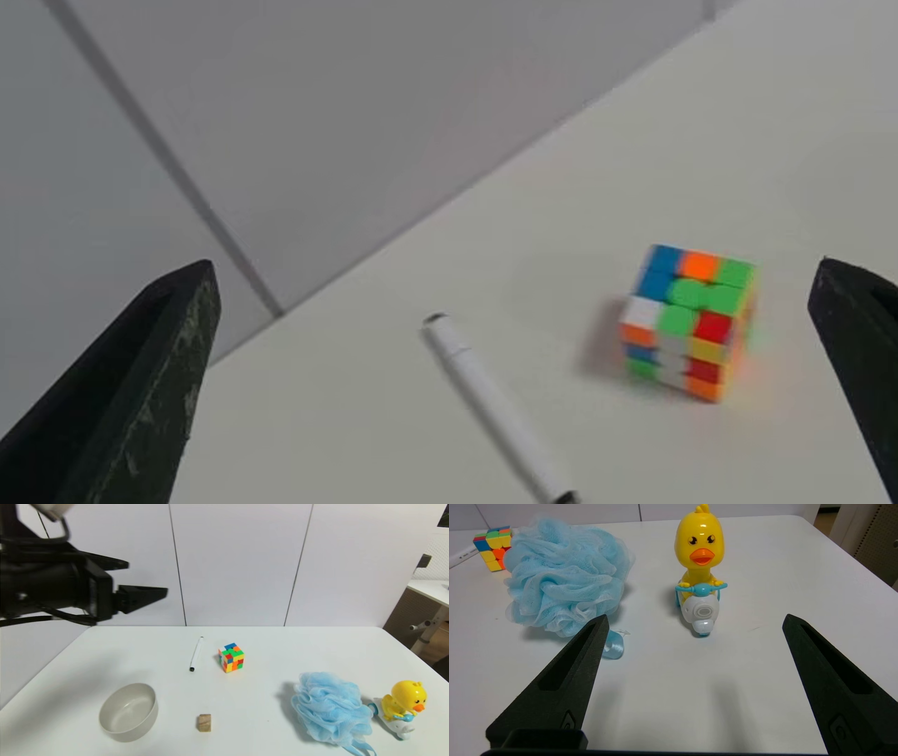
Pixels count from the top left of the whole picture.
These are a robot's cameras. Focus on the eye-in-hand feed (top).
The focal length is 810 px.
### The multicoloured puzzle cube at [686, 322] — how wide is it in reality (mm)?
Something like 61 mm.

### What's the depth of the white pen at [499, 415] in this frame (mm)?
About 470 mm from the camera.

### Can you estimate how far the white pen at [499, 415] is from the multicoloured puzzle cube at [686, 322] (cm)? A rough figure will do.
approx 12 cm

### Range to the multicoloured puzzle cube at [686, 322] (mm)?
About 412 mm.

